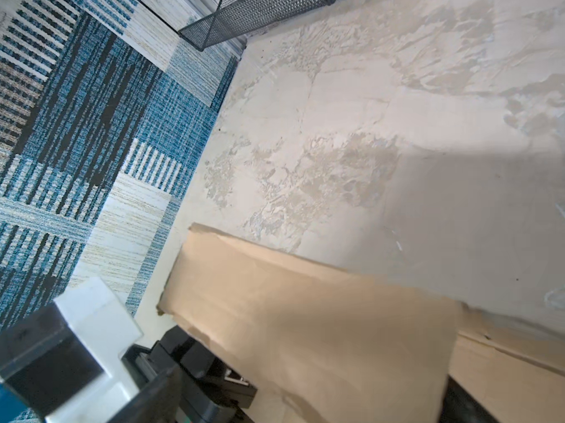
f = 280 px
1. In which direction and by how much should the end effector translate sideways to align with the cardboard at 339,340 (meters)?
0.013 m to the right, approximately.
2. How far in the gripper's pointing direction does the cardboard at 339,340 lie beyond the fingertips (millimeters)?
About 7 mm, forward only.
